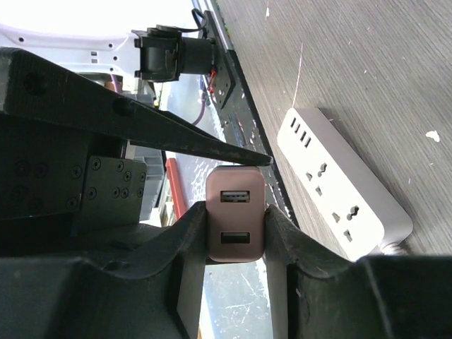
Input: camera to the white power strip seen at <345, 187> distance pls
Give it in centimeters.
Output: 25.0
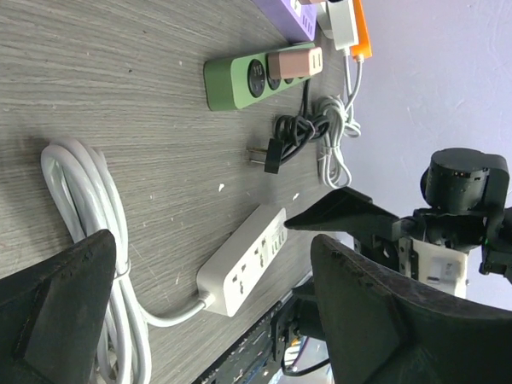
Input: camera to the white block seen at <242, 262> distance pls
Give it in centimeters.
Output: 36.8
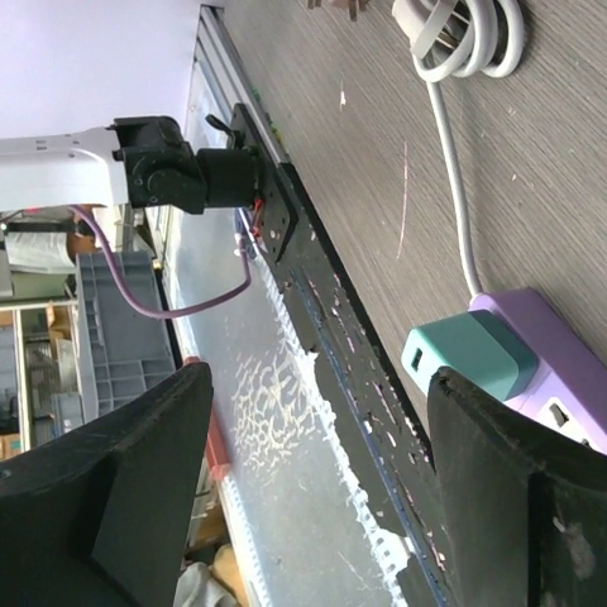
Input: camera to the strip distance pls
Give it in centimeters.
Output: 23.0
